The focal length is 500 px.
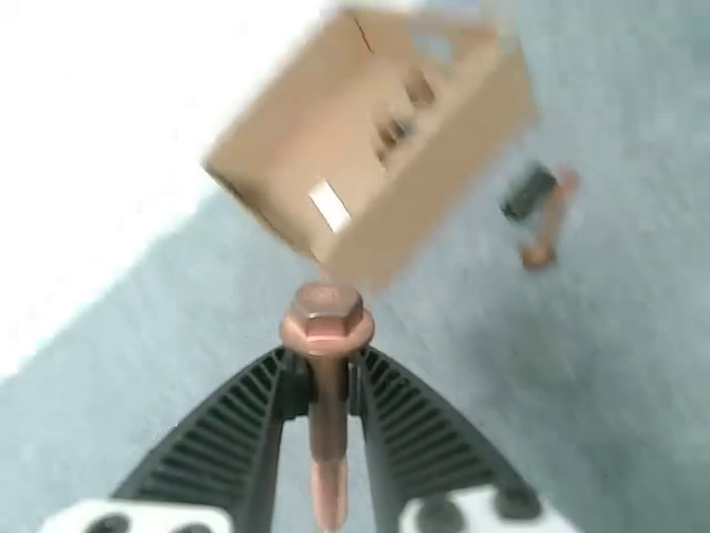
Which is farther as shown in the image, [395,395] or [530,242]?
[530,242]

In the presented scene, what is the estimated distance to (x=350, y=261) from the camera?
0.32 metres

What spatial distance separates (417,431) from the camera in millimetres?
94

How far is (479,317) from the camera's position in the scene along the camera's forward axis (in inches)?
11.96

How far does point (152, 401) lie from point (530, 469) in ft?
0.95

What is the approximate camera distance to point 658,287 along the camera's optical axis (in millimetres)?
265

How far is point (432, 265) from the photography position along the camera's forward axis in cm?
33.9

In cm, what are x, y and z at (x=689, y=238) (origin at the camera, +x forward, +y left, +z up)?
(27.0, -18.1, 1.5)

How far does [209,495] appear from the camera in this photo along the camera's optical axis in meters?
0.08

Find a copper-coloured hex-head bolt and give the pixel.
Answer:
(327,318)

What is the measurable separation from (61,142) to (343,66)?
10.06 inches

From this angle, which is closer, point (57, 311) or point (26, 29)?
point (26, 29)

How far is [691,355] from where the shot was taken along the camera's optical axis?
0.24 metres

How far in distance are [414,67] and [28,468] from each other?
0.48 metres

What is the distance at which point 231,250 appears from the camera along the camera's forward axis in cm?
45.1

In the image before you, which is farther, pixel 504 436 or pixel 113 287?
pixel 113 287

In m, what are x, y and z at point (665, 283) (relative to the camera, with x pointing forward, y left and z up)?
(0.264, -0.164, -0.009)

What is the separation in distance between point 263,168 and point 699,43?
13.46 inches
